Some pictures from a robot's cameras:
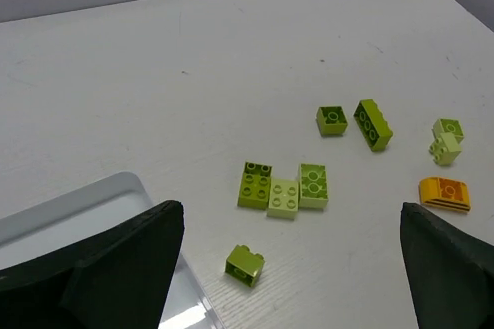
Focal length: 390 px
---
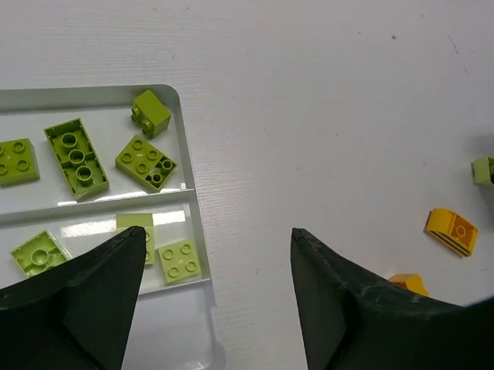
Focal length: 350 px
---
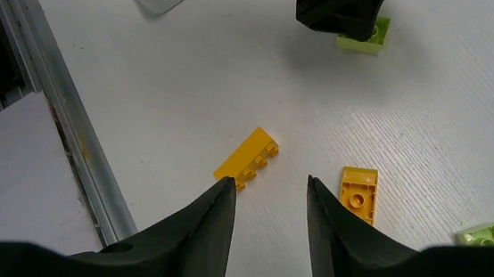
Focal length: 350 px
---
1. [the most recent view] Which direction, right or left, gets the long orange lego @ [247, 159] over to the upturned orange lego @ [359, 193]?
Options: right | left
right
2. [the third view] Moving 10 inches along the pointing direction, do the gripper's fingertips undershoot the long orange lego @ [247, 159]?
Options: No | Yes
No
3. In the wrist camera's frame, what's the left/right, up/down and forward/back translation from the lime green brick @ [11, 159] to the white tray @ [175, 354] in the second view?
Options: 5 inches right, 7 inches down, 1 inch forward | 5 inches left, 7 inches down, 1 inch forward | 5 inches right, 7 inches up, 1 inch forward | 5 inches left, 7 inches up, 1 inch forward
5 inches right, 7 inches down, 1 inch forward
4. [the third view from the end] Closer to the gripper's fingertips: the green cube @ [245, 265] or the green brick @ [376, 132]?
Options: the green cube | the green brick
the green cube
